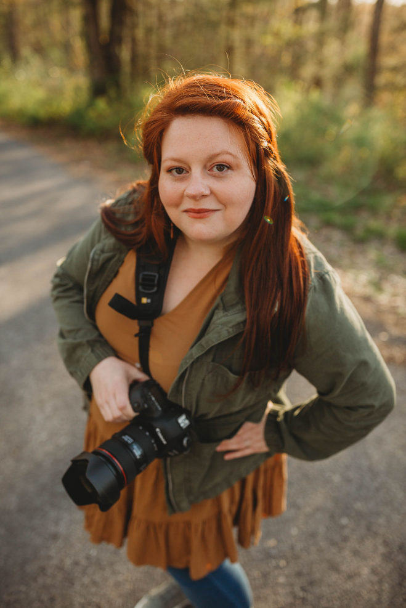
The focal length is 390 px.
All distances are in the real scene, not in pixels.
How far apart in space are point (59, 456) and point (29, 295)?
2.07 m

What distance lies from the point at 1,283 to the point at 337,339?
4040mm

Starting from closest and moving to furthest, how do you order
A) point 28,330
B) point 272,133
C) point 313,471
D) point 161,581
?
1. point 272,133
2. point 161,581
3. point 313,471
4. point 28,330

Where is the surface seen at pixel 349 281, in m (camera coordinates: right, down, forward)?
(1.70, -0.26, 4.46)

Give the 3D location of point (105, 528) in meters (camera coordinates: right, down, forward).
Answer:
(-0.39, 0.90, 1.56)

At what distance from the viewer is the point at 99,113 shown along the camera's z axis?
35.3ft

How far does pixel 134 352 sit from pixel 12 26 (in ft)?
93.5

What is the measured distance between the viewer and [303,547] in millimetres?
2094

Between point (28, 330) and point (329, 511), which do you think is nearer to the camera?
point (329, 511)

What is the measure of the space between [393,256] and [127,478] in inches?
200

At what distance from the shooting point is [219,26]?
13781mm

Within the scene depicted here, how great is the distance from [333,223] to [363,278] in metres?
1.67

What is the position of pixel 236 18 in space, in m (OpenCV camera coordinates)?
(1.22, -10.32, 13.93)

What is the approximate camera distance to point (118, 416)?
131 centimetres

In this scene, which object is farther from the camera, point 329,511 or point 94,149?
point 94,149

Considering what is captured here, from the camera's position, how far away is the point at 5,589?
1.89 meters

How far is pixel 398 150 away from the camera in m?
7.27

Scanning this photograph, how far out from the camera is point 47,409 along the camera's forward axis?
2.83m

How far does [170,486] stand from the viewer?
134cm

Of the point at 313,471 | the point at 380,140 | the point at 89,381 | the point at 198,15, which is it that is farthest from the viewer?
the point at 198,15

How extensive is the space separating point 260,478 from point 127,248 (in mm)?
1062

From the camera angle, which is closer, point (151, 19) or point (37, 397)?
point (37, 397)

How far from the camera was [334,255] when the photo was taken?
514 cm
